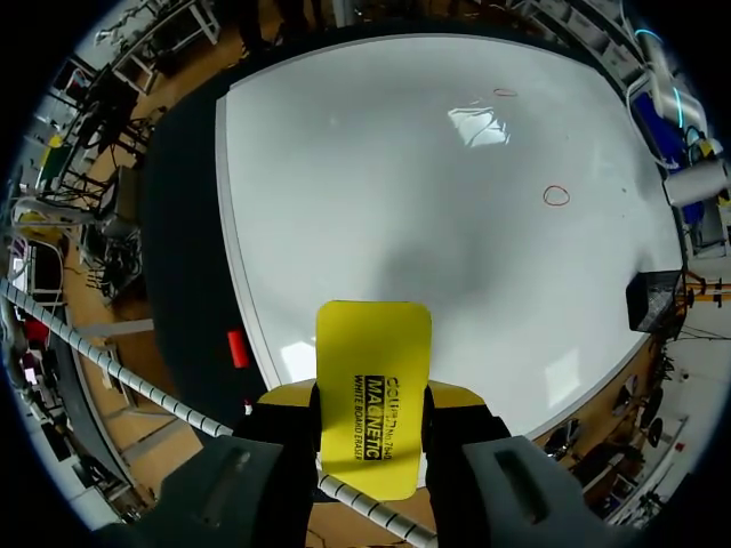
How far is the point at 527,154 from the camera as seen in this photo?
208 mm

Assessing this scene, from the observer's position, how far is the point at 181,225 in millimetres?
224

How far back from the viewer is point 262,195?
0.216m

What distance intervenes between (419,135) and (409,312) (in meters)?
0.202

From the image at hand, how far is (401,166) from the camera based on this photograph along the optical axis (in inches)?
8.36

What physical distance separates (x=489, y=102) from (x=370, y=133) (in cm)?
16.3

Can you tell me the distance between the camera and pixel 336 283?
210 mm

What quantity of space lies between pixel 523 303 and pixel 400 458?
189 millimetres

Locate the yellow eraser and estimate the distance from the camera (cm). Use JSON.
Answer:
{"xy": [374, 367], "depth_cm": 9.2}

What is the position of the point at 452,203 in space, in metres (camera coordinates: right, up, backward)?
(0.076, 0.071, -0.209)

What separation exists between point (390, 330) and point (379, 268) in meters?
0.117

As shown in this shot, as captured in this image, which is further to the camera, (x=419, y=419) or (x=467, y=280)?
(x=467, y=280)

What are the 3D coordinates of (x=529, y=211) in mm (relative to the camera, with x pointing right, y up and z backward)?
(165, 71, -206)

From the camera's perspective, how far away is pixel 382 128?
0.215 m

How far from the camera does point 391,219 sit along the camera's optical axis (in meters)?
0.211

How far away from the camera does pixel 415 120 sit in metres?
0.214

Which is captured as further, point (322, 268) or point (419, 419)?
point (322, 268)
